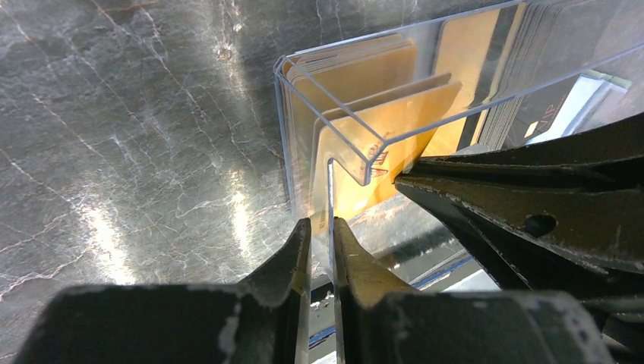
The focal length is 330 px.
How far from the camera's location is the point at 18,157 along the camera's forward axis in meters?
0.097

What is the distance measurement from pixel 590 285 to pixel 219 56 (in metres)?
0.134

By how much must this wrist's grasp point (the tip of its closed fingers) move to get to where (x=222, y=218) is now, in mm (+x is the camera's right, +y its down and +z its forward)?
(-47, -2, 5)

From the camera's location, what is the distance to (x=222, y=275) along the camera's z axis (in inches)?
7.12

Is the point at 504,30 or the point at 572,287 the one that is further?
the point at 504,30

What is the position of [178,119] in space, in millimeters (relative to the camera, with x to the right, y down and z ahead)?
(-52, -22, 114)

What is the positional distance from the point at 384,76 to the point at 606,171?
0.083m

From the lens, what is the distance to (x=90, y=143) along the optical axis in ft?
0.343

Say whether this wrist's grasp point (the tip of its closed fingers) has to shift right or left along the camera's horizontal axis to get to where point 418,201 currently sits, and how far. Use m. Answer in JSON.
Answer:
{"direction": "right", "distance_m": 0.047}

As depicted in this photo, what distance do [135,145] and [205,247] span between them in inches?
2.59

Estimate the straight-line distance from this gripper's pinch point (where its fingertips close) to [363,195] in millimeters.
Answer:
27

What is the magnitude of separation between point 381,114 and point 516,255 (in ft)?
0.247

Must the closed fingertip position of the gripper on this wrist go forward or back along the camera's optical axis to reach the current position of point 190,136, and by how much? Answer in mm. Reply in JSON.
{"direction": "back", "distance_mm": 28}

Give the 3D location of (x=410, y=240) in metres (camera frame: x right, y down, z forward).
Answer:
(0.072, 0.049, 0.285)

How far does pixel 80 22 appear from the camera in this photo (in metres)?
0.085

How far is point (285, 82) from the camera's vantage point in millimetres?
122

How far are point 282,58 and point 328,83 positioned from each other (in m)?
0.020

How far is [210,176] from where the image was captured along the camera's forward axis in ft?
0.446

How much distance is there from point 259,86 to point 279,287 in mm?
78

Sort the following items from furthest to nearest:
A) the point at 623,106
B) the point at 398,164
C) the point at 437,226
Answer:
1. the point at 623,106
2. the point at 437,226
3. the point at 398,164

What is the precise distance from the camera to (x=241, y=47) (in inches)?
4.34

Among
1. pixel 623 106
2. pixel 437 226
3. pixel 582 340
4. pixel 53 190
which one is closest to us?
pixel 582 340

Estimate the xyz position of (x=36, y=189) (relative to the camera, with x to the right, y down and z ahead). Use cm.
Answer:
(-9.3, 0.2, 10.5)

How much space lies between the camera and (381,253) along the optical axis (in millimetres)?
270

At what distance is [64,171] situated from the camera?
4.15 inches

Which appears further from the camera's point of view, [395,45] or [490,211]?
[395,45]

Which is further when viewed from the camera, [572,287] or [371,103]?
[371,103]
